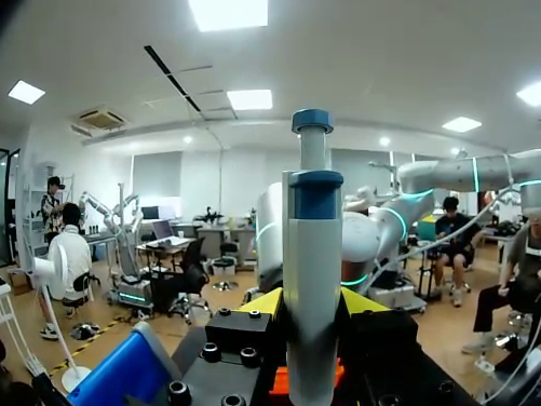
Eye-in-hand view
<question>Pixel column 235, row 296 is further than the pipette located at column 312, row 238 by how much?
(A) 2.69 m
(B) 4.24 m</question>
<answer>(A)</answer>
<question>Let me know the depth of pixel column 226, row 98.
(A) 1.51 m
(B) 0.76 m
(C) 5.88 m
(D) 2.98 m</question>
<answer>(D)</answer>
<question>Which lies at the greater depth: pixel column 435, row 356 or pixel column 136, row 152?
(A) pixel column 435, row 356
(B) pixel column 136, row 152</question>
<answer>(B)</answer>
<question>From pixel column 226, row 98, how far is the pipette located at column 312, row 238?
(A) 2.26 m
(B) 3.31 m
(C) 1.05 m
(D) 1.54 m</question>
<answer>(B)</answer>
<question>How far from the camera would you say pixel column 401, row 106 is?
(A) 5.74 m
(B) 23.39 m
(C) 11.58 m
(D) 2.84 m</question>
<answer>(D)</answer>
